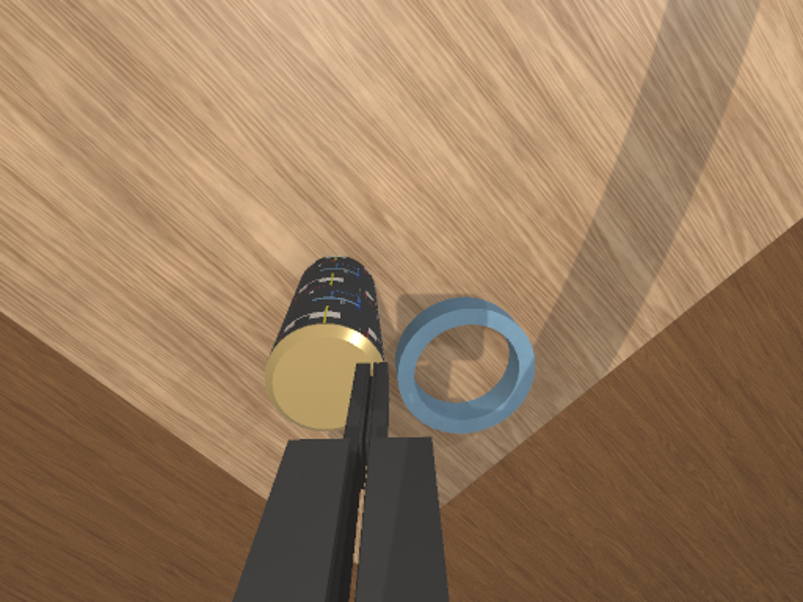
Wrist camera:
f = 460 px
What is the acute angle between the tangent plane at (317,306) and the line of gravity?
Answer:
0 degrees
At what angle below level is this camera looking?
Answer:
70 degrees
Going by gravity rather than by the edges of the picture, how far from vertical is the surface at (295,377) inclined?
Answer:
90 degrees
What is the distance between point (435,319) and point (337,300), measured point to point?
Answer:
10.4 centimeters
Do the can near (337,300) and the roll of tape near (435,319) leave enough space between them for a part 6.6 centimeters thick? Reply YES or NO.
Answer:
NO
